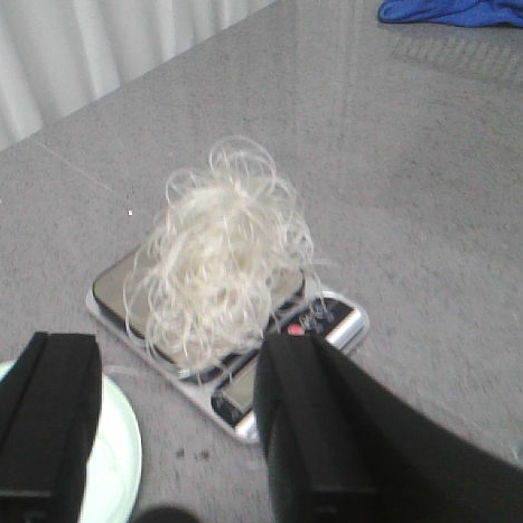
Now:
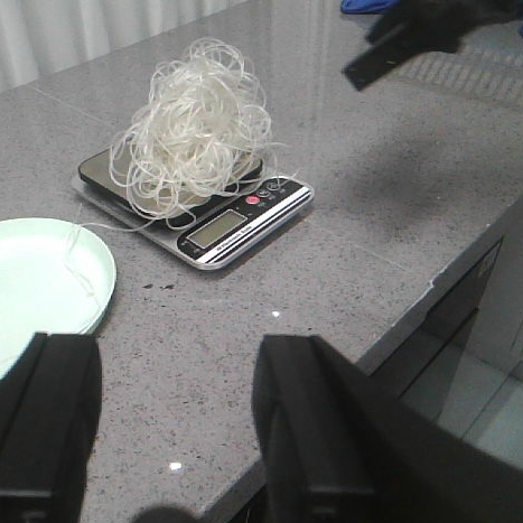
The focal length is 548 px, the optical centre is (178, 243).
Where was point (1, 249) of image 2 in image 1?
hidden
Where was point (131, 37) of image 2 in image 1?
[142, 62]
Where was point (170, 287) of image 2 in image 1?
[206, 455]
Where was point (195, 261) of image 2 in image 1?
[234, 431]
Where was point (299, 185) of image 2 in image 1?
[349, 308]
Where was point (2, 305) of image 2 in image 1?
hidden
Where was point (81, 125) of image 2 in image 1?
[92, 199]
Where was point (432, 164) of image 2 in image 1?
[504, 261]
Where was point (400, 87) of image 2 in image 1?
[455, 139]
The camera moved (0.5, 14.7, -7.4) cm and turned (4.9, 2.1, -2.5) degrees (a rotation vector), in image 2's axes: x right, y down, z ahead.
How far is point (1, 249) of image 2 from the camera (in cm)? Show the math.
Same point in image 1: hidden, so can't triangulate
Depth by eye ≈ 49.2 cm
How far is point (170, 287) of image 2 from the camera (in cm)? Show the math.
Same point in image 1: (206, 455)
Lens distortion: small
Without the rotation = (206, 455) rotated by (-4.9, -2.1, 2.5) degrees = (176, 511)
Parallax in y = 511 - 287 = 224 px
Pixels from centre = 511 - 243 = 268 px
Depth = (focal length · move down - pixels from centre · move ahead) / parallax = (548 · 14.7 - 268 · (-7.4)) / 224 = (8055.6 - (-1983.2)) / 224 = 10038.8 / 224 = 44.8 cm
